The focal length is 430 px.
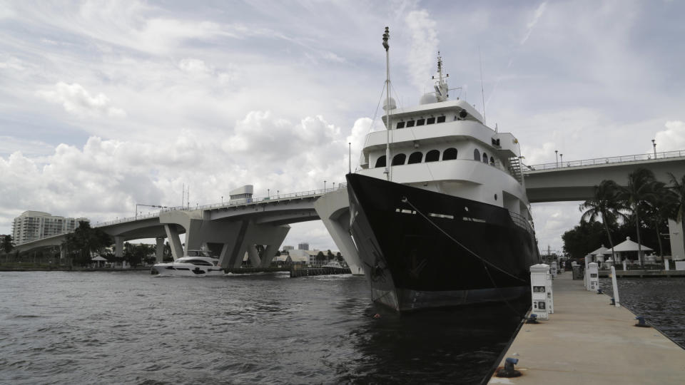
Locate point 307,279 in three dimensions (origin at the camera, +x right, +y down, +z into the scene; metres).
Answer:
(-4.33, 10.72, 52.38)

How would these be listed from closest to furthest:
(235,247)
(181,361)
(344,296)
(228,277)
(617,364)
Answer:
1. (617,364)
2. (181,361)
3. (344,296)
4. (228,277)
5. (235,247)

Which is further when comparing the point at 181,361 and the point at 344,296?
the point at 344,296

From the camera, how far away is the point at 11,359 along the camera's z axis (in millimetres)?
9367

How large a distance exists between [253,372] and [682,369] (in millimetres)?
6747

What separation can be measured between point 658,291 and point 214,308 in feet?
82.7

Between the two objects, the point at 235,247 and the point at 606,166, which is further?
the point at 235,247

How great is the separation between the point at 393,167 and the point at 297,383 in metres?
12.6

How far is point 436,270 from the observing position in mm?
14141

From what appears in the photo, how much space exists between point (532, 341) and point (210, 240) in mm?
68894

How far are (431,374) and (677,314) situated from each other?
41.7 feet

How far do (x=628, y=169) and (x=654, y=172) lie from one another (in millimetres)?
2279

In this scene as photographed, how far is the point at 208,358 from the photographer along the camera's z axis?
9.34 meters

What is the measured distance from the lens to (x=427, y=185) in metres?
17.9

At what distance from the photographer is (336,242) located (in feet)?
155

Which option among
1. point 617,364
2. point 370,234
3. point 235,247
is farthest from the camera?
point 235,247

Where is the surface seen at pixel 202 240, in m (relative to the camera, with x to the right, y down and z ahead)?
(-22.96, 7.89, 69.94)

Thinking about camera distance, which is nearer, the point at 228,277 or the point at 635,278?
the point at 635,278

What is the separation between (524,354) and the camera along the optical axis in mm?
6711

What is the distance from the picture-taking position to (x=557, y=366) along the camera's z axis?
5.98 metres

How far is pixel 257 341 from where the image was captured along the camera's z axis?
11.2 metres

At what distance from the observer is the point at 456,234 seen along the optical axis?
14.3m

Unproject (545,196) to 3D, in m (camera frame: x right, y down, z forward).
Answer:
(23.03, 0.45, 48.47)
